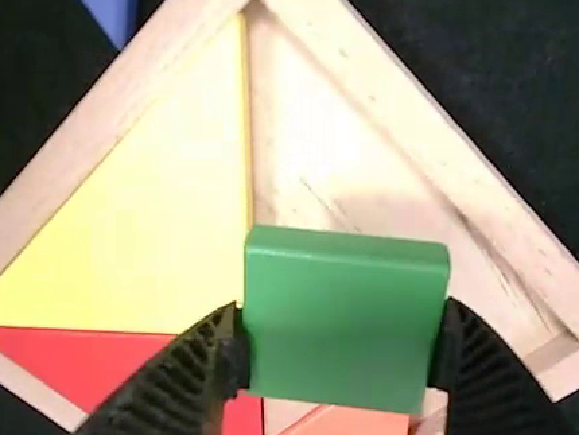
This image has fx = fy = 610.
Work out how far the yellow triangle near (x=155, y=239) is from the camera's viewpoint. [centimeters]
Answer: Approx. 13.9 cm
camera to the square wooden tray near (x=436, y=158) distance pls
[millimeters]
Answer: Approx. 126 mm
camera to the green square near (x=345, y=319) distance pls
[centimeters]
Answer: Approx. 11.3 cm
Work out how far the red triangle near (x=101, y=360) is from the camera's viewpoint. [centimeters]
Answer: Approx. 15.4 cm
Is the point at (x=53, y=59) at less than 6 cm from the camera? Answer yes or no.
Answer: No
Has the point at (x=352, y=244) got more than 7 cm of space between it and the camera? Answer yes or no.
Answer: Yes
